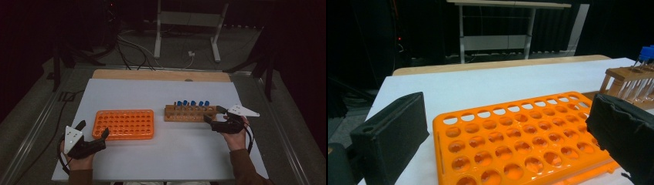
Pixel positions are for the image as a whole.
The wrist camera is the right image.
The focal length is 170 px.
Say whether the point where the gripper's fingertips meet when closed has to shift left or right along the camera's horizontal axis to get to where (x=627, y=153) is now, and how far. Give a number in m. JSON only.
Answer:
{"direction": "right", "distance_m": 0.045}

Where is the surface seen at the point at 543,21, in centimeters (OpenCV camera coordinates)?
(73.8, -100.7, 234.1)

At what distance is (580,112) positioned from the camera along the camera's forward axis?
24.3 centimetres

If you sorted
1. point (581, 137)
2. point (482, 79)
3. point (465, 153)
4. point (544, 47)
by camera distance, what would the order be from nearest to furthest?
point (465, 153), point (581, 137), point (482, 79), point (544, 47)

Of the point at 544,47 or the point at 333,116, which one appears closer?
the point at 333,116

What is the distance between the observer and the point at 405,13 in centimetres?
174.3

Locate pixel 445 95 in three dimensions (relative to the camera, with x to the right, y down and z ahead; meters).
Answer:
(-0.097, 0.005, 0.354)

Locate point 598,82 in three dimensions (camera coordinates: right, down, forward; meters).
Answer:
(0.286, -0.029, 0.441)

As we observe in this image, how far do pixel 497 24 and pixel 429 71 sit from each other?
5.819 ft

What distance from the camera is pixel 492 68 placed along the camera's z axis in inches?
18.86

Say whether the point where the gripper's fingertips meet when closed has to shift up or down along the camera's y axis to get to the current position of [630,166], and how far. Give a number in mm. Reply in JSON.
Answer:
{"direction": "down", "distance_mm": 21}

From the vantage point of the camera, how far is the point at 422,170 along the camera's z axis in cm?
20.8

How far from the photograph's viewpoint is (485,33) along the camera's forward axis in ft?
6.78

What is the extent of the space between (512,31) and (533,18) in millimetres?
446

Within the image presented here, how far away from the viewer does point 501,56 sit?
233.5cm

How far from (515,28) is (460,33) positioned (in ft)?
2.81

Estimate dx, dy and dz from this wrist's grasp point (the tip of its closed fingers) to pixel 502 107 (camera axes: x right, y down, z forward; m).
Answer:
(0.007, 0.014, 0.130)

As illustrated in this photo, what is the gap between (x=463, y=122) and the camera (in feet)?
0.69

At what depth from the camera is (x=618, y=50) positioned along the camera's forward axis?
1.20 meters

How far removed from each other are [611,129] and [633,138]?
1.0 centimetres

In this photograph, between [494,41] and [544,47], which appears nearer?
[494,41]

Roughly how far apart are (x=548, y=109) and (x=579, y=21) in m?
2.84

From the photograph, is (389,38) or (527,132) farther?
(389,38)

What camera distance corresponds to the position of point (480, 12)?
1905 mm

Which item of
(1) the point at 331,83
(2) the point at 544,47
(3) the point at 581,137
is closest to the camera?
(3) the point at 581,137

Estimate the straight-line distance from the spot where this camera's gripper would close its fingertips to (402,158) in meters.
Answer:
0.07

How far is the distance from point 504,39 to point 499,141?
1.80m
